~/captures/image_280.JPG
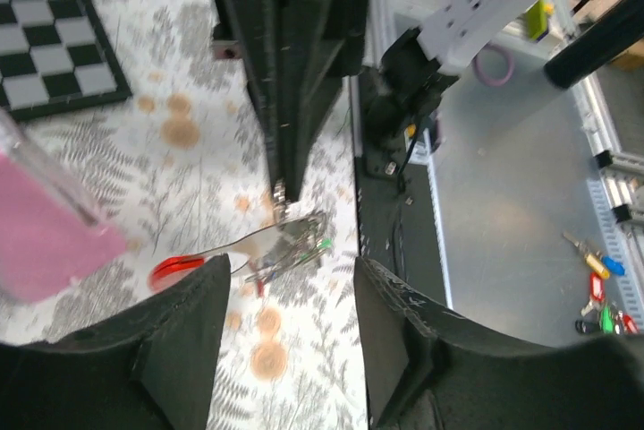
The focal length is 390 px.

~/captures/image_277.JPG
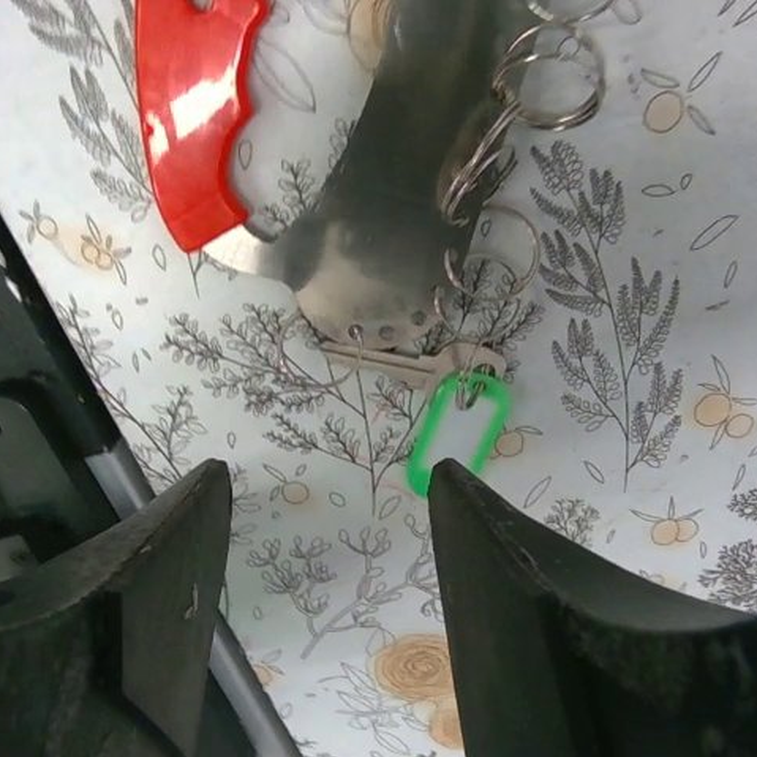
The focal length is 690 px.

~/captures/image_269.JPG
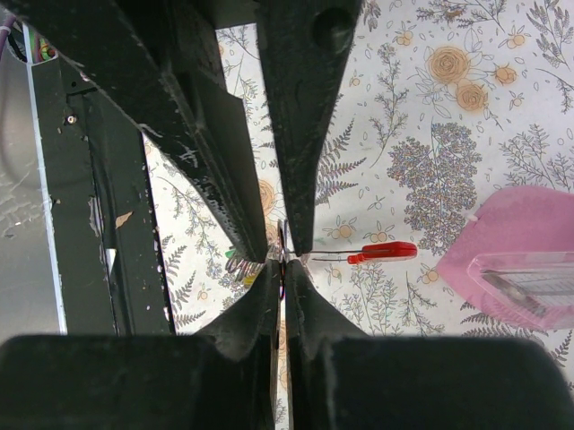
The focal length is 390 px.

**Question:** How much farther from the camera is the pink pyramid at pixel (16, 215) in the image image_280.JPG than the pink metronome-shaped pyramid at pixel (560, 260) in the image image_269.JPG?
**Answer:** 34 millimeters.

